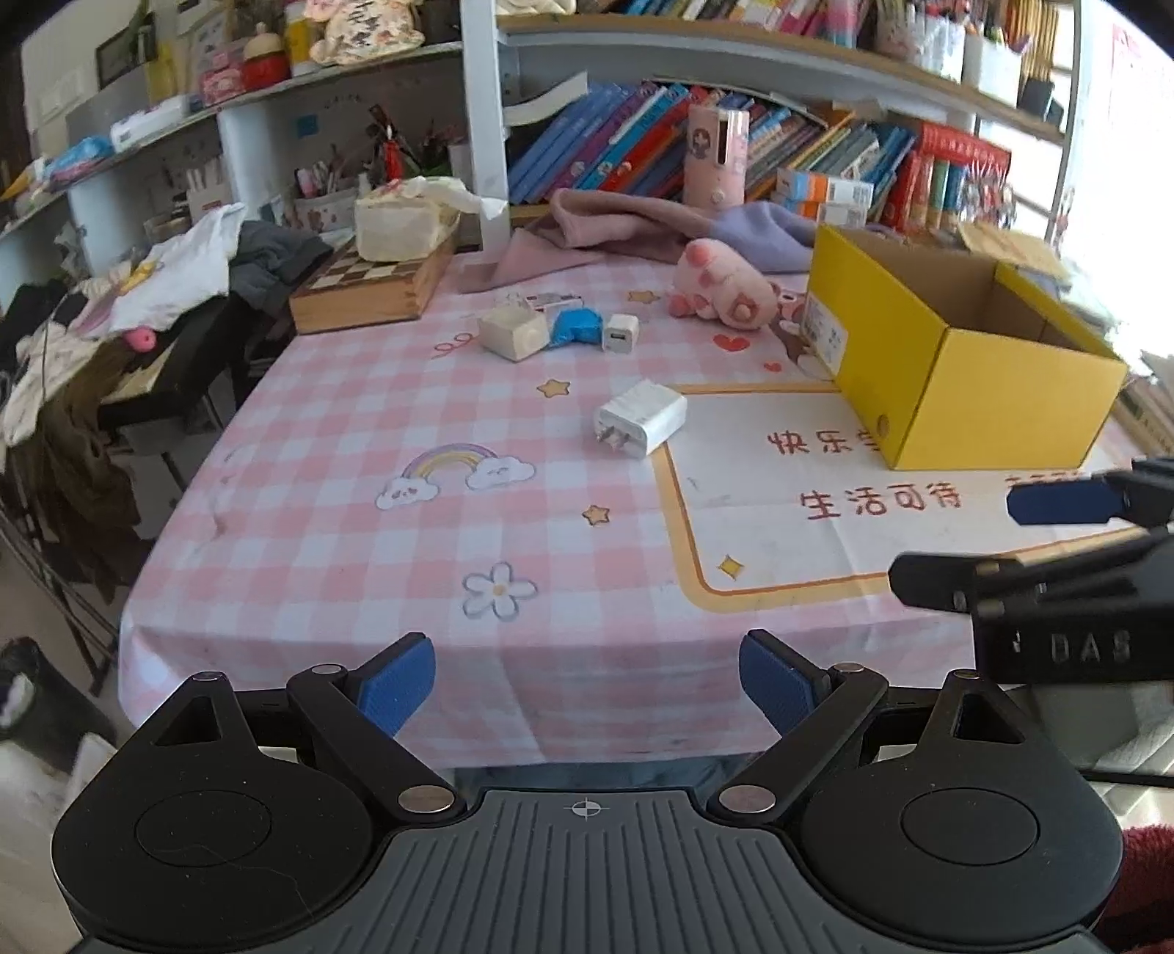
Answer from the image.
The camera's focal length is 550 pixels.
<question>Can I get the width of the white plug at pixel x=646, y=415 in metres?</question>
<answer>0.059 metres</answer>
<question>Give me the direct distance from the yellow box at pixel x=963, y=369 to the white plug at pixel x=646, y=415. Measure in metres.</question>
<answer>0.219 metres</answer>
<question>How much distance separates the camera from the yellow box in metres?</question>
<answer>0.289 metres</answer>
